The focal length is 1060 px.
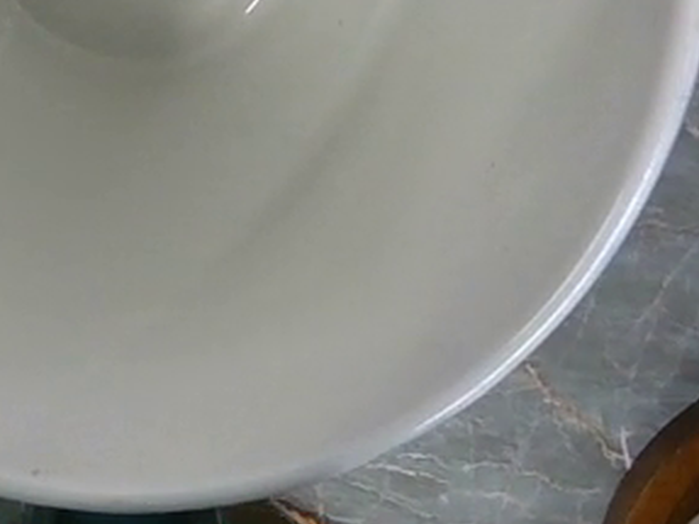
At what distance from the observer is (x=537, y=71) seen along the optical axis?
0.097 metres

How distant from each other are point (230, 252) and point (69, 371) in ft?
0.076

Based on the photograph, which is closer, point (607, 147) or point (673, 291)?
point (607, 147)

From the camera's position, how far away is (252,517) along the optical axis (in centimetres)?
10.2

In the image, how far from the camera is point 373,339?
0.094m

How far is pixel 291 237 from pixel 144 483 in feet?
0.107

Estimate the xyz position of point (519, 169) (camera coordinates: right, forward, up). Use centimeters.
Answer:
(1.4, 9.6, 0.8)

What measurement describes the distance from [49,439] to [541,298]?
0.043m

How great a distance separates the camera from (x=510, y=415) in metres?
0.275

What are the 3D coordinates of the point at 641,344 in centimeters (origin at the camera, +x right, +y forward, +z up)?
(6.9, 27.4, -2.1)

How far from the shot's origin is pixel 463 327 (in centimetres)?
9.1

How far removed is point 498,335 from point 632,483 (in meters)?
0.205

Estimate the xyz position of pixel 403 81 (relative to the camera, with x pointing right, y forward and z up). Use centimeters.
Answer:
(0.5, 11.4, 1.9)

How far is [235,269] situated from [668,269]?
0.184 metres

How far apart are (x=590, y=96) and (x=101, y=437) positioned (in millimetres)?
50

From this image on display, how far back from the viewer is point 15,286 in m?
0.102

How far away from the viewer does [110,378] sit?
0.314 feet

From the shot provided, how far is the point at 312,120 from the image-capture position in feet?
0.406

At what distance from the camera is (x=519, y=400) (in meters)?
0.274
